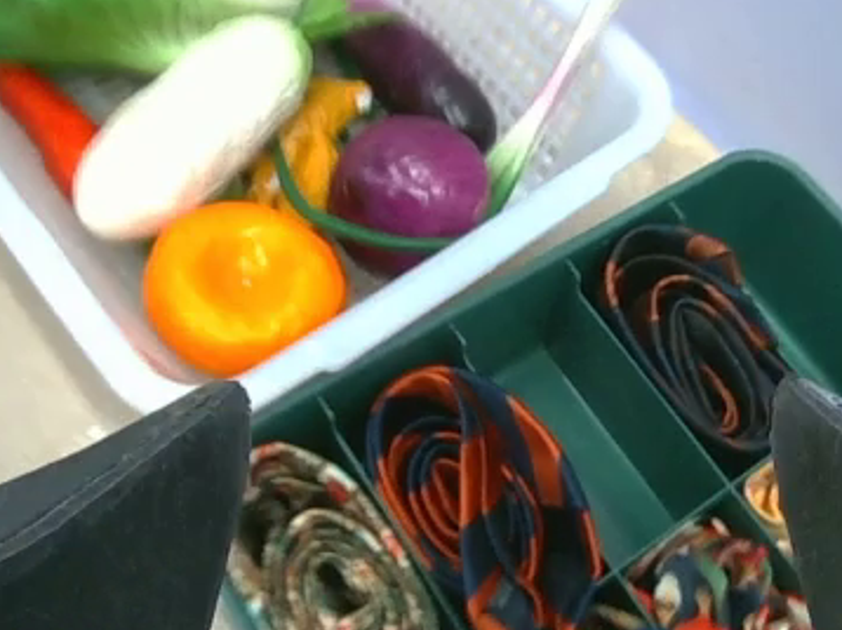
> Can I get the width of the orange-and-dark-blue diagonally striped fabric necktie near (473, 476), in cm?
6.4 cm
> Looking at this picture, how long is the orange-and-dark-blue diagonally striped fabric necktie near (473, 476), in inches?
4.4 in
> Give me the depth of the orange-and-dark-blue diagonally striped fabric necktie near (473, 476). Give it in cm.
34.2 cm
